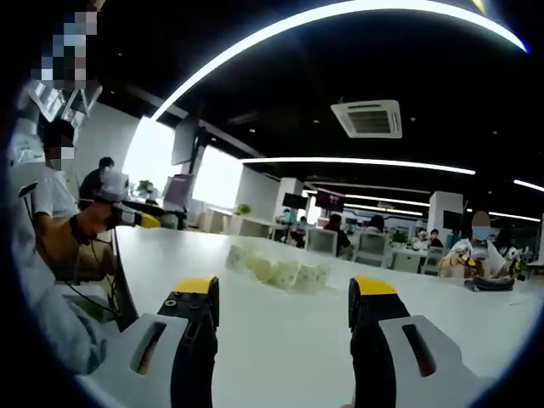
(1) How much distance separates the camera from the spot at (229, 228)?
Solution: Estimated at 471.1 centimetres.
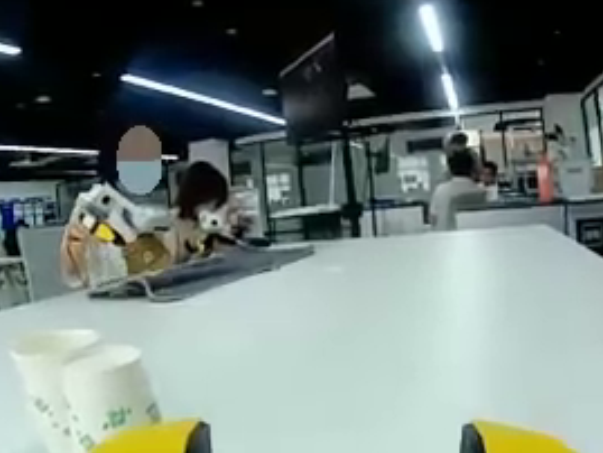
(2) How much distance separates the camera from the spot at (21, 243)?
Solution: Estimated at 151.7 centimetres.
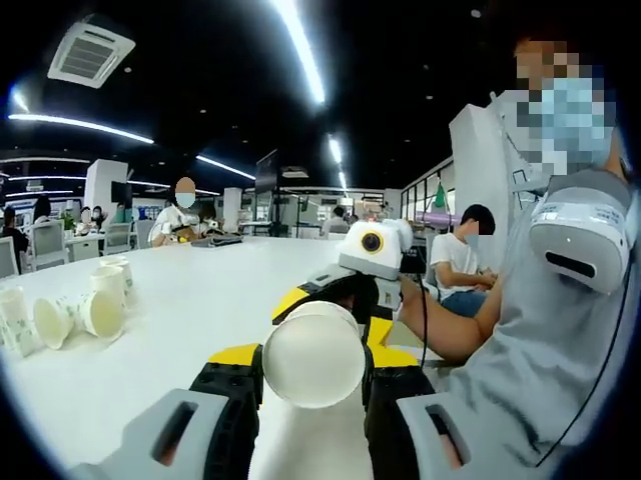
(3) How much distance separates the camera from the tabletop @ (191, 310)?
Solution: Estimated at 32.3 centimetres.
